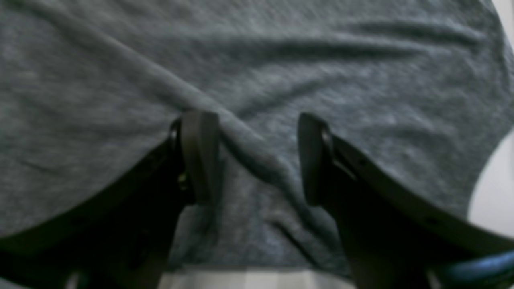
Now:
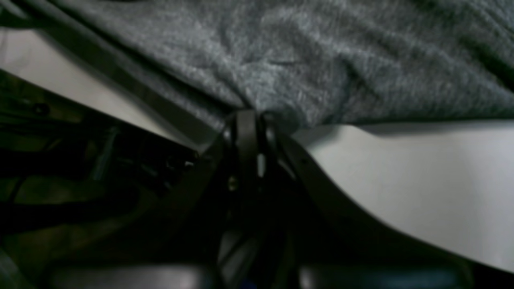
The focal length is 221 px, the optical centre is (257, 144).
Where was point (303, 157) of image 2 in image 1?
on the gripper
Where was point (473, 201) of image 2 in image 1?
out of view
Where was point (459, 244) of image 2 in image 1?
out of view
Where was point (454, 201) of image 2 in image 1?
out of view
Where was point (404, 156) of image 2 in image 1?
out of view
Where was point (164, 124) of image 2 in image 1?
out of view
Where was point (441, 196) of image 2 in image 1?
out of view
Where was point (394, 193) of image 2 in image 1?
out of view
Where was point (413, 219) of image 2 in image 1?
out of view
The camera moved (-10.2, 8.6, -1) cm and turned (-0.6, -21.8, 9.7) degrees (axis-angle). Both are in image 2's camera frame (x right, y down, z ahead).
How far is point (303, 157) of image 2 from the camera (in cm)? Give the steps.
Same point in image 1: it moves with the camera, so can't triangulate
Depth ≈ 8.6 cm
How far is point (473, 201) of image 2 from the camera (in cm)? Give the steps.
Same point in image 1: out of view, so can't triangulate
Depth ≈ 13.1 cm
